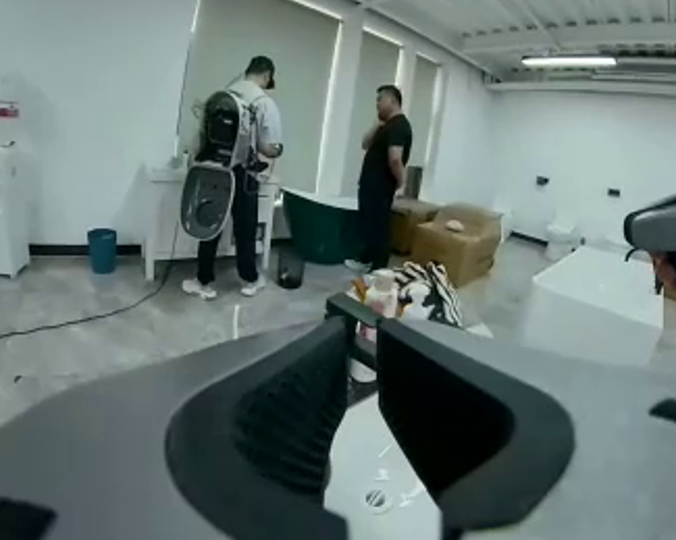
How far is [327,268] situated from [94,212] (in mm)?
1977

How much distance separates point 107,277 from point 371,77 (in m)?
3.22

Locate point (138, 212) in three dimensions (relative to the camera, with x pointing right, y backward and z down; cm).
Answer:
(-161.8, -230.7, -37.8)

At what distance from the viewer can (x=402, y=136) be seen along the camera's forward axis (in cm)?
206.0

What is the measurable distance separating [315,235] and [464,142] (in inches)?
122.59

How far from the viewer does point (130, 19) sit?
1604 millimetres

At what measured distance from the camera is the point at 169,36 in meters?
1.84

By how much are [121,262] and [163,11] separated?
2007 millimetres

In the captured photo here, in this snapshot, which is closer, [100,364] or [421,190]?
[100,364]

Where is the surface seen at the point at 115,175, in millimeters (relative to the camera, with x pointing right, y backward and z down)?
(-1736, -2086, -624)

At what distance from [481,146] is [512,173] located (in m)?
0.69

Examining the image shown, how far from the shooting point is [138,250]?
7.951 feet

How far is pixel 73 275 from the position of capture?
1908 millimetres

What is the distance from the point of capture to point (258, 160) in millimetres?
1843

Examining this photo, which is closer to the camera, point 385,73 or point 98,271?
point 98,271

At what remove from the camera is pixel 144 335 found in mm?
1645

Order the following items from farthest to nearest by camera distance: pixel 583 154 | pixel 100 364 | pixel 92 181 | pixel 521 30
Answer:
pixel 583 154 → pixel 521 30 → pixel 92 181 → pixel 100 364

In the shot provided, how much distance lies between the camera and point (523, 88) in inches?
147.68

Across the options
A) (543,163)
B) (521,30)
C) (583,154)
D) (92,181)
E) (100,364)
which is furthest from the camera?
(543,163)

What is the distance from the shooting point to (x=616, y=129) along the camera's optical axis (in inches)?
123.84

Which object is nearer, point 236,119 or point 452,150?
point 236,119

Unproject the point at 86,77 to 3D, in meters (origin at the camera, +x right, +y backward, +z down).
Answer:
(-1.876, -1.640, -1.235)

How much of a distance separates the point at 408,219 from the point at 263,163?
175.8 cm
